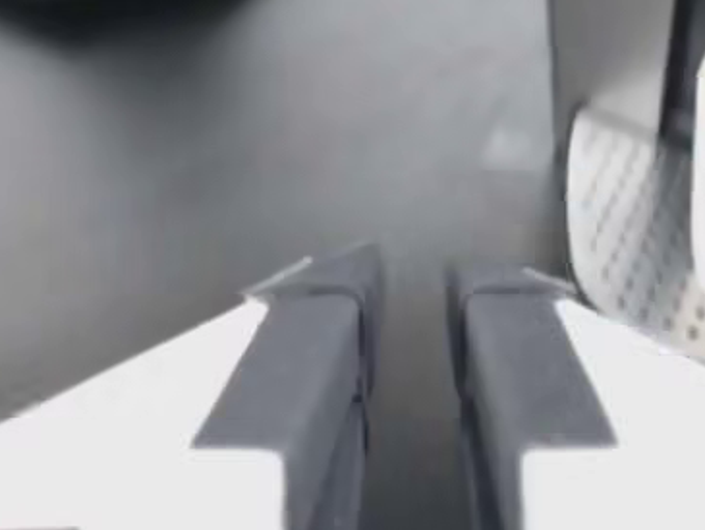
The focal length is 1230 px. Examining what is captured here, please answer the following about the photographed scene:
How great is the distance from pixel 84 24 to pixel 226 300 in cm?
20.2

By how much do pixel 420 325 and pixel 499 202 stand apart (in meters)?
0.072

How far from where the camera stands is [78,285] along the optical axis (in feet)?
1.676

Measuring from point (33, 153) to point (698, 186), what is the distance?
0.307m

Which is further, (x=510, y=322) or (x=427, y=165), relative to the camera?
(x=427, y=165)

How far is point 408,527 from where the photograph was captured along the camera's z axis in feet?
1.390

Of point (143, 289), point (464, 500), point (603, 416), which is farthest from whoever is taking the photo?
point (143, 289)

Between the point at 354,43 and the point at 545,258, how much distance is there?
16.2cm

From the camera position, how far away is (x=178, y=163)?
551mm

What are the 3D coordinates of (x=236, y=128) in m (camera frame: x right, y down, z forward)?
(-0.052, -0.062, 0.563)

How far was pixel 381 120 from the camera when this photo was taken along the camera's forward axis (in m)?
0.556

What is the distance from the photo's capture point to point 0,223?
0.538 metres

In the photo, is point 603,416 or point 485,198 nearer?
point 603,416

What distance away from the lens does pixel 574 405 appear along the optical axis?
77mm

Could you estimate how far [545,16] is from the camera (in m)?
0.591

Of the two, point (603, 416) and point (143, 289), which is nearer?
point (603, 416)

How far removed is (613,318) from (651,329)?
0.014m

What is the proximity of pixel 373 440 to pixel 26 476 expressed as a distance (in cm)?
38.3

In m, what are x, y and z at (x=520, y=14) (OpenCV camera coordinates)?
(0.081, -0.121, 0.595)

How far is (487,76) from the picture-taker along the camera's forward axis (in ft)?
1.865

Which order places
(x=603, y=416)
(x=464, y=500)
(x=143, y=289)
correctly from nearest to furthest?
(x=603, y=416) → (x=464, y=500) → (x=143, y=289)

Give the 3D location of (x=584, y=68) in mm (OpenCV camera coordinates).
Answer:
(92, -78, 484)

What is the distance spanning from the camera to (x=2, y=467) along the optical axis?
0.234ft
